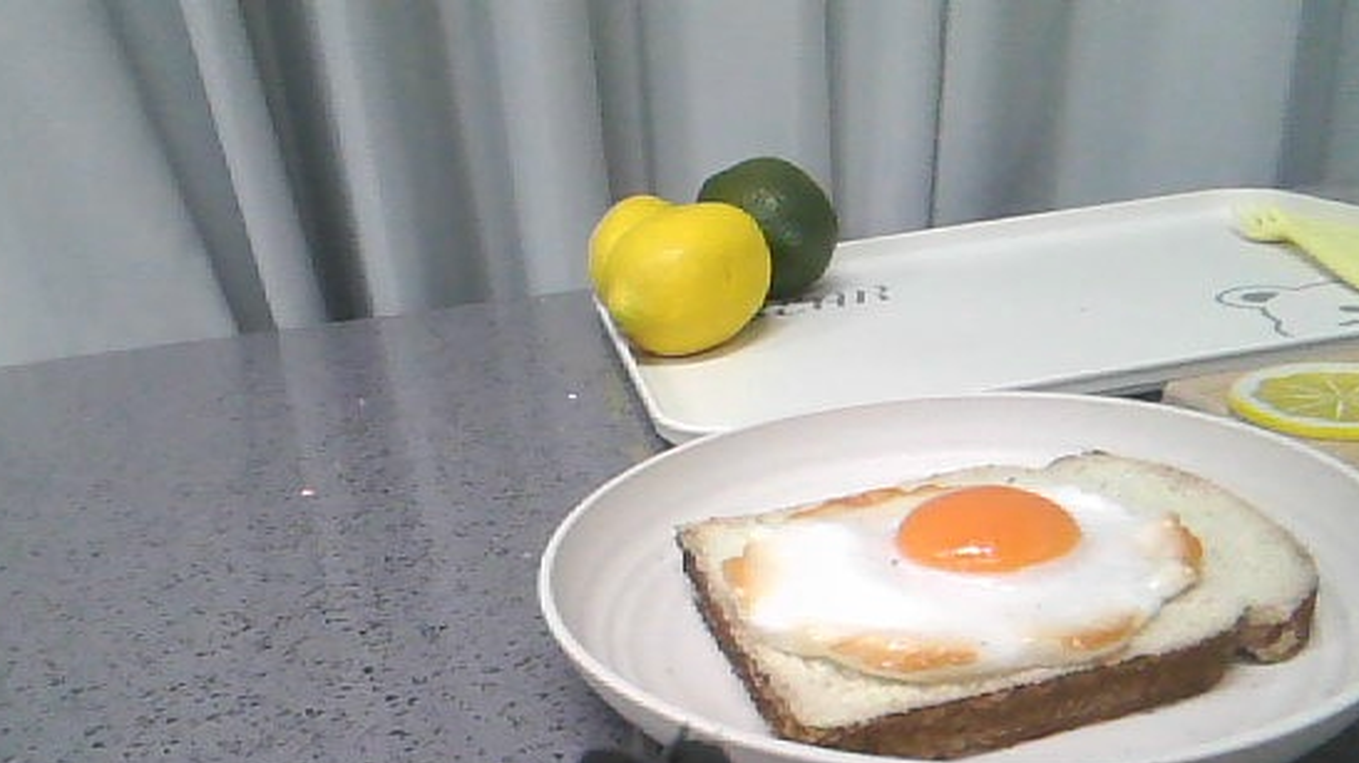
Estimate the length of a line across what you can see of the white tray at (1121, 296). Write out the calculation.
Real span ≈ 30.7 cm
Edges: (627, 367), (1321, 269)
Span in the image = sqrt((1321 - 627)^2 + (367 - 269)^2) = 701 px
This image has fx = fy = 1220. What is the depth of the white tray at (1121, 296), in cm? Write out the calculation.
Distance from the camera = focal length * real span / span in the image = 1220 * 30.7 / 701 = 53.4 cm
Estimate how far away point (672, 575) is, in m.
0.331
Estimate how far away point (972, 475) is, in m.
0.334
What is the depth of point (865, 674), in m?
0.255
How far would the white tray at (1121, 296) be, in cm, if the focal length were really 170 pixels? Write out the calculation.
Distance from the camera = focal length * real span / span in the image = 170 * 30.7 / 701 = 7.4 cm
